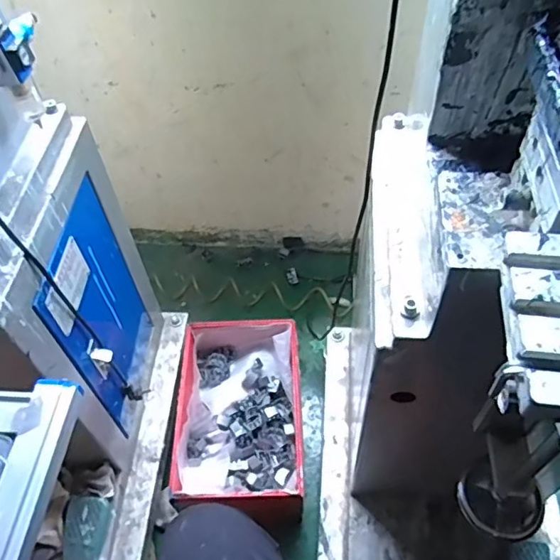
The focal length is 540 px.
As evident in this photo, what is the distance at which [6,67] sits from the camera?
0.603 m

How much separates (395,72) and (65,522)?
101.4 cm

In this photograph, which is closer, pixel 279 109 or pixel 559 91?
pixel 559 91

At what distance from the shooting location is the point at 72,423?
49.0cm

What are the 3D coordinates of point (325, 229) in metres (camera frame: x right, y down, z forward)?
(0.122, -0.135, 1.448)

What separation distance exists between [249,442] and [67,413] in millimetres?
647

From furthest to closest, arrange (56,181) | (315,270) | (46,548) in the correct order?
(315,270) → (46,548) → (56,181)

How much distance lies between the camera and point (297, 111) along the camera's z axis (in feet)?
3.701

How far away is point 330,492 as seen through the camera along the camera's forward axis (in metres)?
1.001

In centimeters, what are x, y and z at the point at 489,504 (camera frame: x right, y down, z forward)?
(23.9, 25.7, 61.2)

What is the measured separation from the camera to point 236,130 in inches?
46.96

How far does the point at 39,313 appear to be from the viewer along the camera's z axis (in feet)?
2.253

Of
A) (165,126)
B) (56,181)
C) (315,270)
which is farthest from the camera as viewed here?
(315,270)

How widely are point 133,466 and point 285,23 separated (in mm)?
879

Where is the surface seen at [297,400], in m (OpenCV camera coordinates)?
(0.035, 0.239, 1.063)

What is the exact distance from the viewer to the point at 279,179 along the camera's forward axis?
1306 mm

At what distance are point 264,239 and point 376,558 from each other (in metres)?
0.834

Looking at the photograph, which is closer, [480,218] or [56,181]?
[480,218]

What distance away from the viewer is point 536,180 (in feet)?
1.390

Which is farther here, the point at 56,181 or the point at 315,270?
the point at 315,270

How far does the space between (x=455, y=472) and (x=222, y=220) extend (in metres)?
0.838

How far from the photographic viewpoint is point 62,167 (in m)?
0.749

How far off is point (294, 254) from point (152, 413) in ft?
1.906
